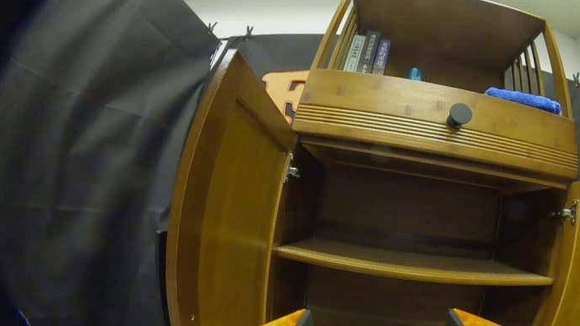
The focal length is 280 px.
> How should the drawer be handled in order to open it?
Grip the knob and pull gently.
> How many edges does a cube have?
A cube has twelve edges.
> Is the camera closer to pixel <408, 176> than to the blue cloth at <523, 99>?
no
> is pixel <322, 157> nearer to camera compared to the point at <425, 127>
no
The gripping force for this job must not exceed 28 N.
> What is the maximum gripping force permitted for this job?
28 N
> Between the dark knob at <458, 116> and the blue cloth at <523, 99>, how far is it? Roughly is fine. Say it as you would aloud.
twenty centimetres
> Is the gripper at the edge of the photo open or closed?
It is open.
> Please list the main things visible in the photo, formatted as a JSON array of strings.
["wooden cabinet", "open cabinet door", "drawer", "dark round knob", "books", "blue cloth", "dark curtain", "orange gripper tips"]
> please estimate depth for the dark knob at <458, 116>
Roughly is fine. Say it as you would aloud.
thirty-five centimetres
